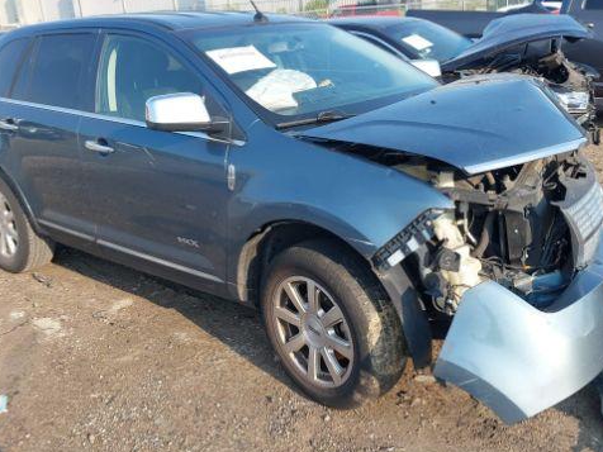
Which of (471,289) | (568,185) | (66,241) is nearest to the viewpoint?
(471,289)

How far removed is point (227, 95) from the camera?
352 centimetres

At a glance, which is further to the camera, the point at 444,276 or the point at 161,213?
the point at 161,213

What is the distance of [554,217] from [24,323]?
337 cm

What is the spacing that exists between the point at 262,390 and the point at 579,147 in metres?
1.95

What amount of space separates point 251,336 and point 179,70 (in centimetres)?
160

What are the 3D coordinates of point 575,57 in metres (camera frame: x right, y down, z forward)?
(3.54, -2.17, 8.85)

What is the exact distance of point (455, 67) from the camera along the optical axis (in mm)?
6297

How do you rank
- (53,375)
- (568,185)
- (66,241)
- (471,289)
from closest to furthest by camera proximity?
(471,289) → (568,185) → (53,375) → (66,241)

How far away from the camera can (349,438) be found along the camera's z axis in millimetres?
3193

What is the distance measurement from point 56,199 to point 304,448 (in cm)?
247

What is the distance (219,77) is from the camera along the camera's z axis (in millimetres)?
3576

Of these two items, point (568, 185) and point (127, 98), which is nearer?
point (568, 185)

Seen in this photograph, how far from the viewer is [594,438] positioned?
121 inches

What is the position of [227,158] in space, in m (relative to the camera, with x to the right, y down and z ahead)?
(-0.37, -0.33, 3.45)

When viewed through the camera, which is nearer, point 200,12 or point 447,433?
point 447,433

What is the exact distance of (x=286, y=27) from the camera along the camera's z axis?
14.1 feet

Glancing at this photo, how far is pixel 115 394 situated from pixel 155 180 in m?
1.15

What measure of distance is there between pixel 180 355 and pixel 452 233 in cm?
186

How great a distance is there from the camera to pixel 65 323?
457 centimetres

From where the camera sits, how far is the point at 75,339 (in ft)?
14.2

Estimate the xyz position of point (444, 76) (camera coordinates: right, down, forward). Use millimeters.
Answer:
(1199, -1258, 5799)

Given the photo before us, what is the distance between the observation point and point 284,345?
11.5 feet
